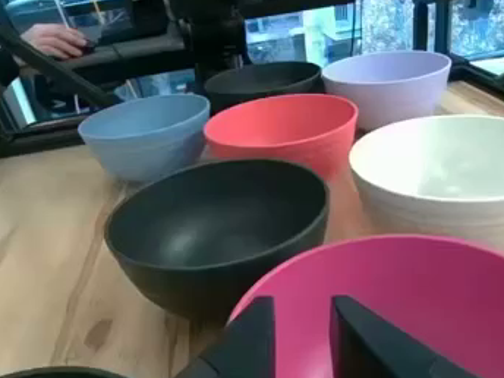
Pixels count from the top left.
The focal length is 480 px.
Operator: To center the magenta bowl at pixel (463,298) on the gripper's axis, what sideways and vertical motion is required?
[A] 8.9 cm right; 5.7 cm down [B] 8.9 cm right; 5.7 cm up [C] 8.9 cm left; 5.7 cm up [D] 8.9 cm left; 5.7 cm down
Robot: [A] 8.9 cm right; 5.7 cm down
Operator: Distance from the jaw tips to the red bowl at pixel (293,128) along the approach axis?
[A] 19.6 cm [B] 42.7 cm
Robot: [B] 42.7 cm
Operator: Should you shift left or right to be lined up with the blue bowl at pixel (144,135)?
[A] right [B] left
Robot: [B] left
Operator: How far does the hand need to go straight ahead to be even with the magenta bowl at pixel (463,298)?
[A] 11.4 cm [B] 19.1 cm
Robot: [A] 11.4 cm
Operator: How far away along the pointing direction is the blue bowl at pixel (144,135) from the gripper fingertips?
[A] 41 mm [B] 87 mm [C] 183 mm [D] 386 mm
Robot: [D] 386 mm
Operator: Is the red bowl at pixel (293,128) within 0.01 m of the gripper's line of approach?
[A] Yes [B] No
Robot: [B] No
